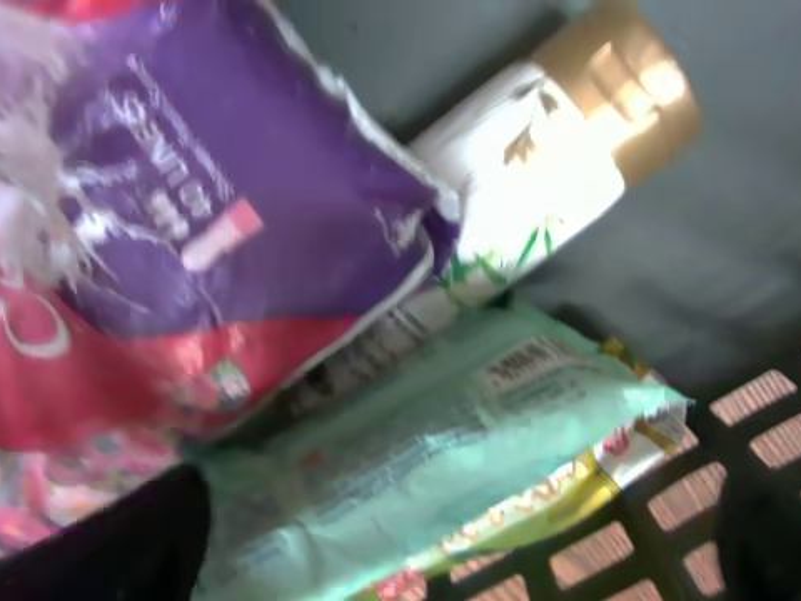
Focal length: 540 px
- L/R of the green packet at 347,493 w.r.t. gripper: left
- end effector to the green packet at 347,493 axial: 0.5 inches
